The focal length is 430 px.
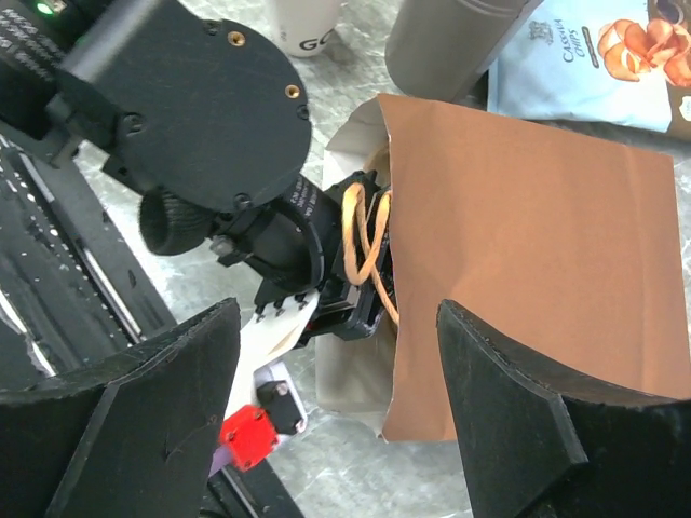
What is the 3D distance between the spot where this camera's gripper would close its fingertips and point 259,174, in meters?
0.053

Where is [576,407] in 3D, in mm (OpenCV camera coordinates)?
(31, 21, 60)

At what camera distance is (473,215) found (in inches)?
11.65

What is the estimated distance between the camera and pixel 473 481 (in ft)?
0.353

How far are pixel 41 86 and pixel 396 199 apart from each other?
188mm

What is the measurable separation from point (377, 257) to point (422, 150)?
3.77 inches

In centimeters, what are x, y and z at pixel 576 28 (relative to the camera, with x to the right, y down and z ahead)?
(24.4, -25.0, 46.0)

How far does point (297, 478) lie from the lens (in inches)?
14.72

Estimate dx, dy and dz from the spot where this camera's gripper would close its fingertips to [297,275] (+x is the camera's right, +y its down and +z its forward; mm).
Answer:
(-24, -9, 71)

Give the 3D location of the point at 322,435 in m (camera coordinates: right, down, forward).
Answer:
(-0.028, 0.161, 0.382)

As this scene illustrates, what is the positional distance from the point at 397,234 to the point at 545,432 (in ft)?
0.678

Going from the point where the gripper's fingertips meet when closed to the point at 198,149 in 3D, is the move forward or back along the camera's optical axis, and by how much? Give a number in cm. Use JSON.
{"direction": "back", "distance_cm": 2.6}

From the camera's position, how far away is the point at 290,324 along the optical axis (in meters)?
0.203

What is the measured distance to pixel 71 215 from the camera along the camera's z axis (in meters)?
0.380

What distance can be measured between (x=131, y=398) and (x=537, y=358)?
0.272ft

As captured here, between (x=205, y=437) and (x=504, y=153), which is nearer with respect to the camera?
(x=205, y=437)

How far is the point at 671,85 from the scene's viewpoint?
1.448 ft

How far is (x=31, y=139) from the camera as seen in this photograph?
0.164 metres

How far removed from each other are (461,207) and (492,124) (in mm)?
73

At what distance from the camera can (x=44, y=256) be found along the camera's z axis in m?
0.370

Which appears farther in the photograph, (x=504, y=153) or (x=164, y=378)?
(x=504, y=153)

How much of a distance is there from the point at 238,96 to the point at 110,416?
0.094m

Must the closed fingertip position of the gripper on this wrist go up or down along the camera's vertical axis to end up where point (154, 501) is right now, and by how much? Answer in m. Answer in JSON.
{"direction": "down", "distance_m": 0.033}

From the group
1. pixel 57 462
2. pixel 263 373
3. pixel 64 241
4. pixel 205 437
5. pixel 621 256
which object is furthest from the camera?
pixel 64 241

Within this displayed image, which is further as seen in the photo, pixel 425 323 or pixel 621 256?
pixel 621 256

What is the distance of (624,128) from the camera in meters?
0.474

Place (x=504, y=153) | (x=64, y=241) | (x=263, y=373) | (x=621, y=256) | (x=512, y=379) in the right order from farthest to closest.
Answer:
(x=64, y=241) → (x=621, y=256) → (x=504, y=153) → (x=263, y=373) → (x=512, y=379)
